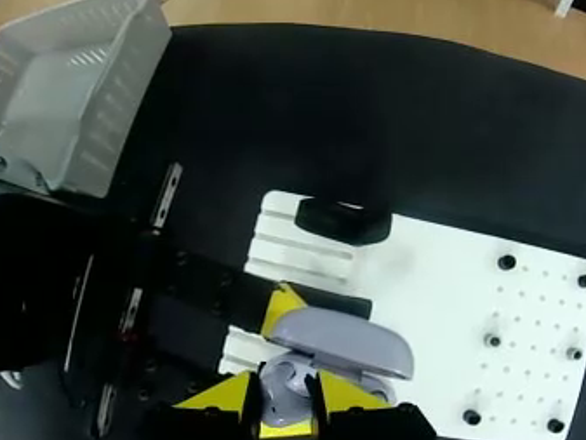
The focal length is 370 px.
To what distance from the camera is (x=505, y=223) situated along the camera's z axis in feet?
0.86

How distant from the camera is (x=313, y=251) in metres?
0.28

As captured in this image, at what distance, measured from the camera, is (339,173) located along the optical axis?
300 mm

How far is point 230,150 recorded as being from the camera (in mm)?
324

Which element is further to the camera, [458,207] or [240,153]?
[240,153]

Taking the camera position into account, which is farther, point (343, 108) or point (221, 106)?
point (221, 106)

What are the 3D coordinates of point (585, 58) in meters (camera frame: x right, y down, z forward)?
(1.208, -0.703, 1.062)

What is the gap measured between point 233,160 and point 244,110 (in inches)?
2.06

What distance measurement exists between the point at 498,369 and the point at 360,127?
22.7 centimetres

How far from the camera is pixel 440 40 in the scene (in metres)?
0.32

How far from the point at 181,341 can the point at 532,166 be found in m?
0.34

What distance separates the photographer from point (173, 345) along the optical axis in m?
0.28

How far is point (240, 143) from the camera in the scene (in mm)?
324

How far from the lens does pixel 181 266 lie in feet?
0.47

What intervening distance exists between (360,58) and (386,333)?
0.29 metres

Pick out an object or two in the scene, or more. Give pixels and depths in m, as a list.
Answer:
- small pale earbud (284, 397): 0.109 m
- lid (343, 345): 0.112 m

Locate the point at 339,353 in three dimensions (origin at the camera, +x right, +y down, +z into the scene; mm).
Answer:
(15, 42, 111)

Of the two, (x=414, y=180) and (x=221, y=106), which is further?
(x=221, y=106)
